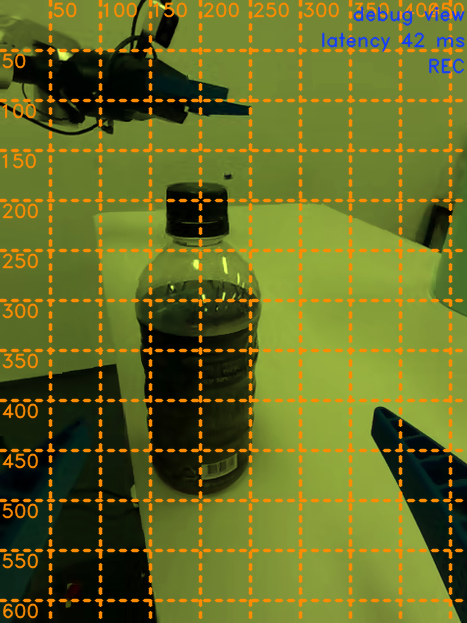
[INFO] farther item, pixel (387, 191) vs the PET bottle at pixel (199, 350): Pixel (387, 191)
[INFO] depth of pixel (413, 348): 40.7 cm
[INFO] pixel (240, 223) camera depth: 84.3 cm
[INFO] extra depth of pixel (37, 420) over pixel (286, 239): 67.4 cm
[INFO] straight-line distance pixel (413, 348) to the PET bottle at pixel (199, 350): 30.6 cm
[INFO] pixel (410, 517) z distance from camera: 23.1 cm
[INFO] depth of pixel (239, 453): 23.5 cm
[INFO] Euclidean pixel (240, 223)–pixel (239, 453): 67.2 cm
